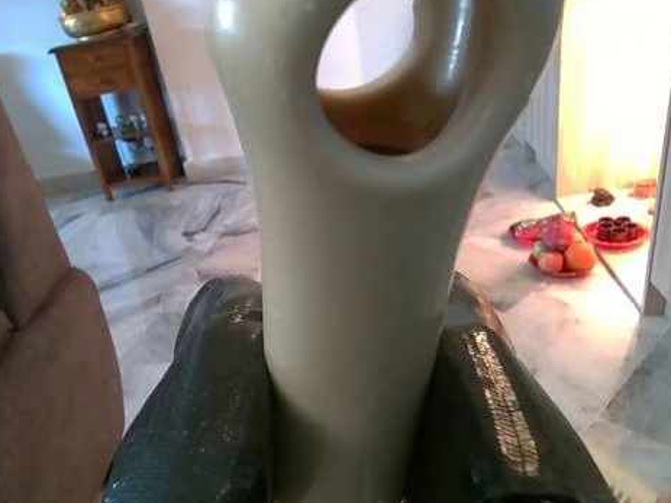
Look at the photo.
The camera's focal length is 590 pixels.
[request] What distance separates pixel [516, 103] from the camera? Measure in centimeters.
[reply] 6.3 centimetres
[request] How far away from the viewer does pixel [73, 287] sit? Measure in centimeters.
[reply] 96.9 centimetres
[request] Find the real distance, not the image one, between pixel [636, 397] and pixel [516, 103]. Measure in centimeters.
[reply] 127.6 centimetres
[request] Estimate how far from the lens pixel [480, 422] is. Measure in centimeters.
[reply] 6.2 centimetres
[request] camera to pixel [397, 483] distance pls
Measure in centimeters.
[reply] 7.7 centimetres
